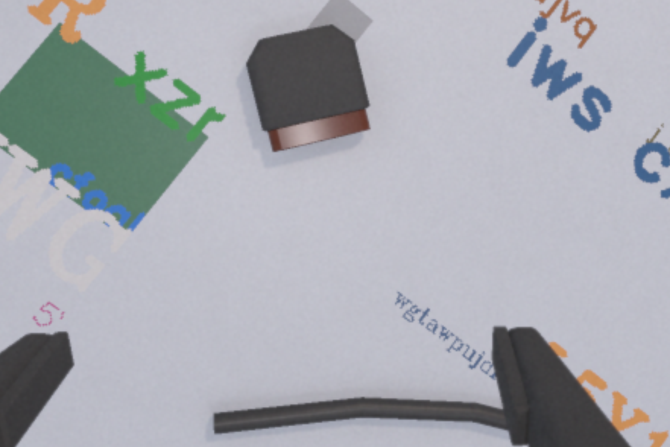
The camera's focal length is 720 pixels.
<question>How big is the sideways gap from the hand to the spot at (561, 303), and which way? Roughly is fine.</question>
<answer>0.08 meters to the right, roughly.</answer>
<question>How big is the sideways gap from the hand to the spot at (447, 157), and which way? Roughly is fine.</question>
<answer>0.04 meters to the right, roughly.</answer>
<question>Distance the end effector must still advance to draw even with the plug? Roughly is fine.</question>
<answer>0.12 meters from the fingertips.</answer>
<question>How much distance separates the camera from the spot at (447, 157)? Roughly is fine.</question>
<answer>0.24 meters from the camera.</answer>
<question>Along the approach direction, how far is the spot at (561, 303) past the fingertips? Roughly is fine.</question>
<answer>It's 0.12 meters.</answer>
